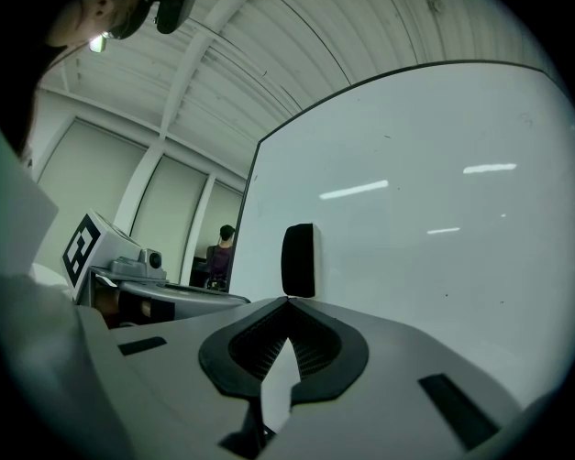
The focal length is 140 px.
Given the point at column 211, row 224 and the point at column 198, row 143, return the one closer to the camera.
The point at column 198, row 143
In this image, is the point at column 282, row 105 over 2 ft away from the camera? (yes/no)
Yes
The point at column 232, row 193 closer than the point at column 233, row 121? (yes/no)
No
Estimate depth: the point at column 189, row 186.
6.2 ft
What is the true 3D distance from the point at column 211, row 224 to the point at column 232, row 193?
2.1 ft
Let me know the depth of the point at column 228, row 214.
7.6 ft
